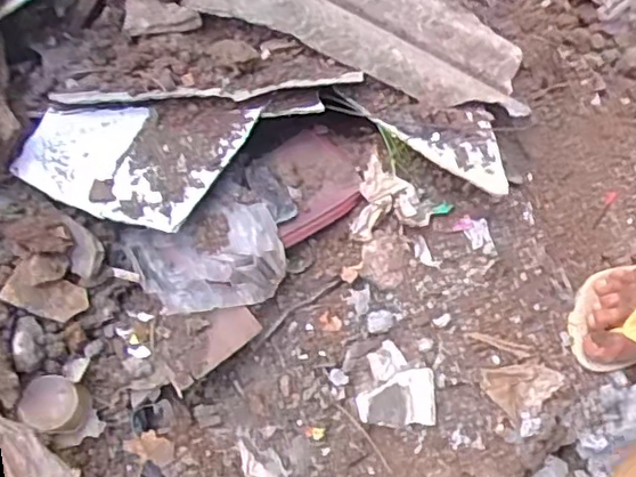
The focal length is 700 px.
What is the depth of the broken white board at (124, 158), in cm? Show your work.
Opposite edges: (11, 164), (228, 164)
True span: about 18.4 cm
Span in the image = 228 - 11 = 217 px
Distance from the camera = focal length * true span / span in the image = 700 * 18.4 / 217 = 59.4 cm
